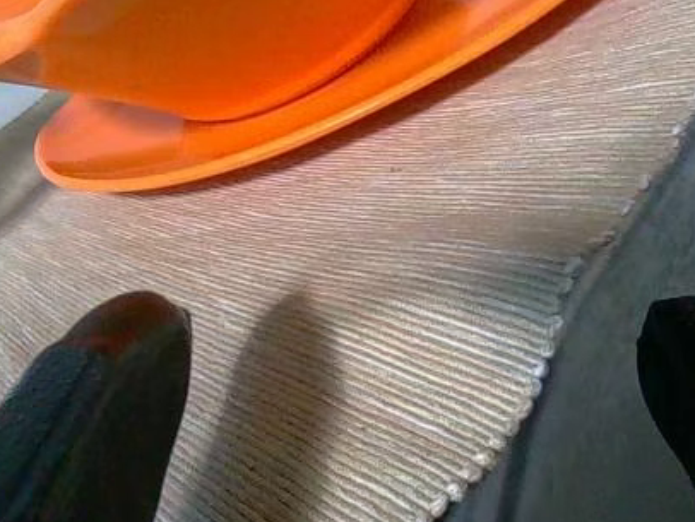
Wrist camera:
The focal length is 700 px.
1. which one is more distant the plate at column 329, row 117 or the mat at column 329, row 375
plate
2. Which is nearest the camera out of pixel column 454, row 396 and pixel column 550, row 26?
pixel column 454, row 396
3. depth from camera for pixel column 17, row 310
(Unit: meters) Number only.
0.17
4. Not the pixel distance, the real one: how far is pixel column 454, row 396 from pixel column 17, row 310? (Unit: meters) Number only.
0.12
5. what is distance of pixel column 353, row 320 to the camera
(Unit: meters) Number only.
0.11
